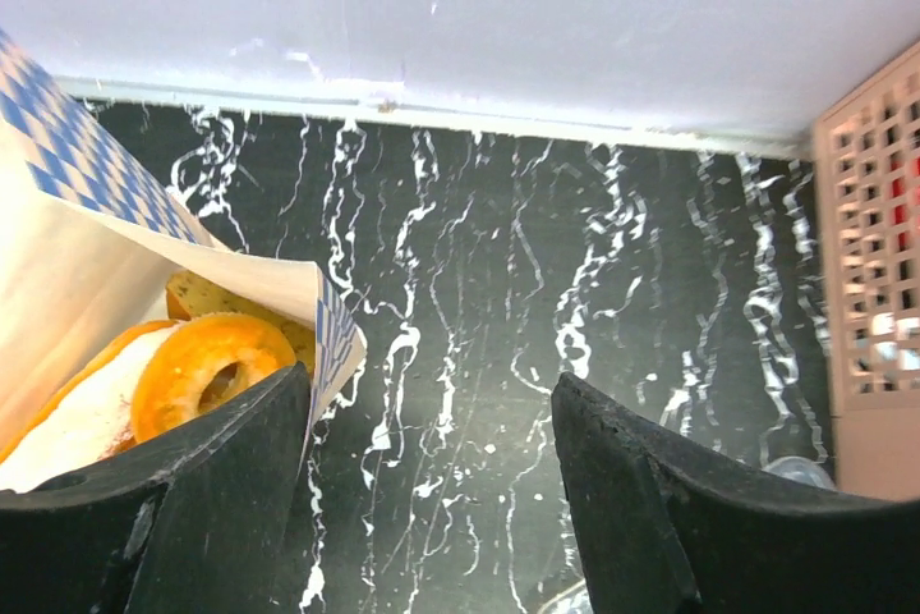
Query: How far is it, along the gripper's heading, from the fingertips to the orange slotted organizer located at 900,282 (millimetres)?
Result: 184 millimetres
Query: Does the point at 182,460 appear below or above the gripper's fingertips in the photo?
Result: below
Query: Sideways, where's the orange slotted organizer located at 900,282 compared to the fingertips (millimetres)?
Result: right: 329 millimetres
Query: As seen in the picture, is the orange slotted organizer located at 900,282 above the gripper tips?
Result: yes
